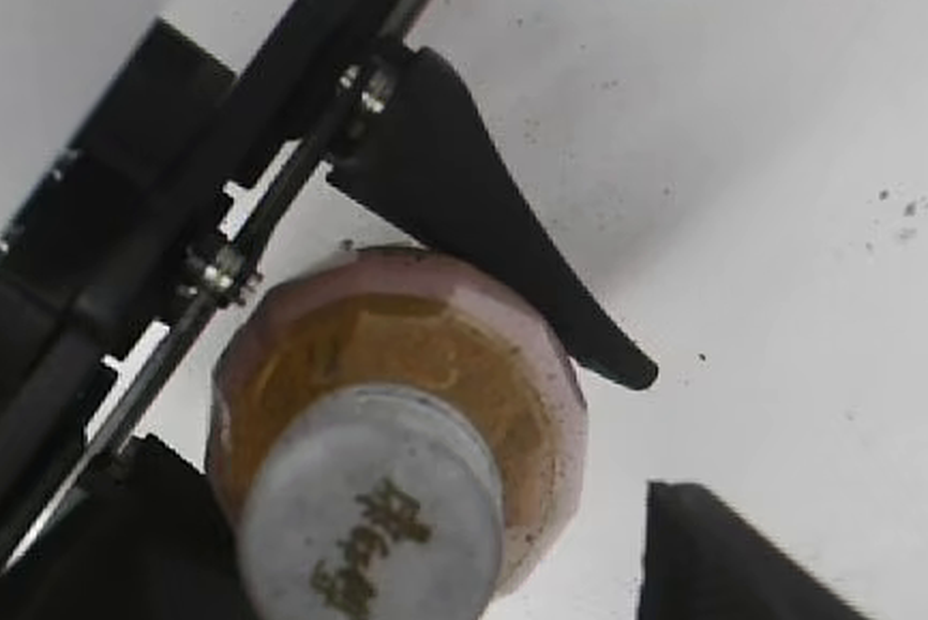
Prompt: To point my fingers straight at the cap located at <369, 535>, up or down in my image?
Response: up

